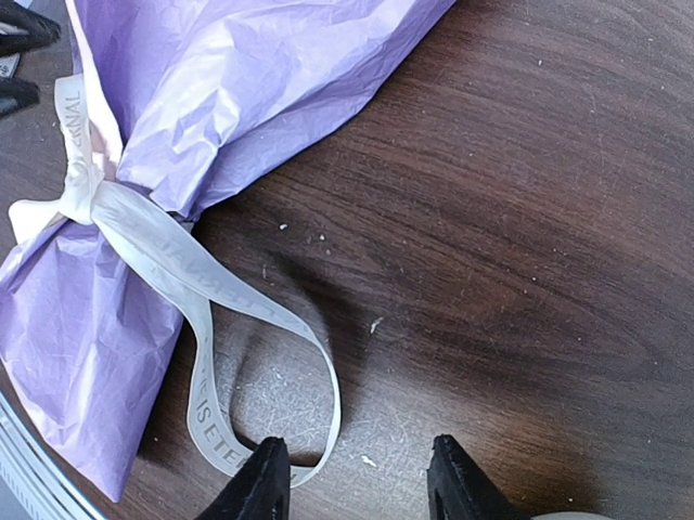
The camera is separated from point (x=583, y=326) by 144 millimeters.
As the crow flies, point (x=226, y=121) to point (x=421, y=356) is 130 millimeters.
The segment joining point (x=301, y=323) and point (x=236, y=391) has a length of 57 millimeters.
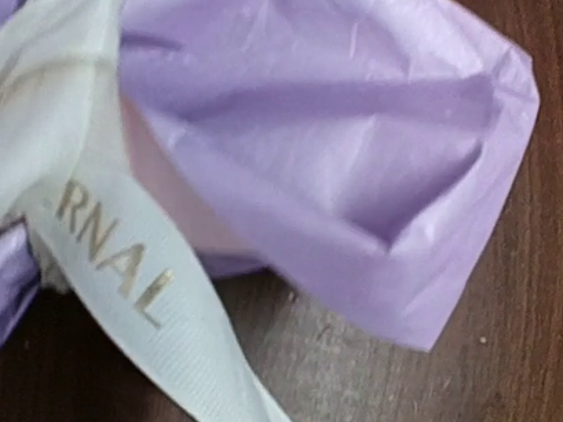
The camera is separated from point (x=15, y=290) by 102 millimeters.
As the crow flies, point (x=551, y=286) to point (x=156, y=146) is 198 millimeters.
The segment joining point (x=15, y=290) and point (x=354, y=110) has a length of 92 millimeters.
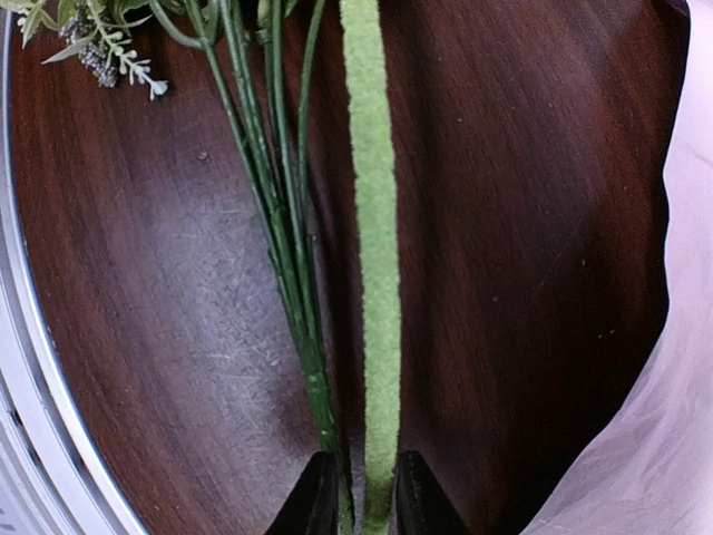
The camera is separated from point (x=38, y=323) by 109 millimeters.
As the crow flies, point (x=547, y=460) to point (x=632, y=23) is 180 millimeters.
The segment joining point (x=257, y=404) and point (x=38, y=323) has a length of 96 millimeters.
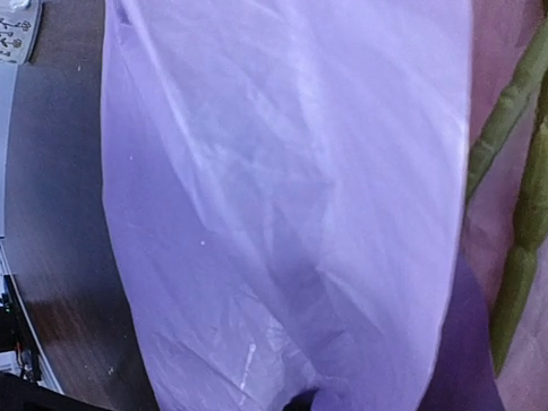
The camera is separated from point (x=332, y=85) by 87 millimeters.
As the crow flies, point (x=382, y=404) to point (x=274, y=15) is 103 millimeters.
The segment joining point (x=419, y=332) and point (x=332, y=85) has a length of 58 millimeters.
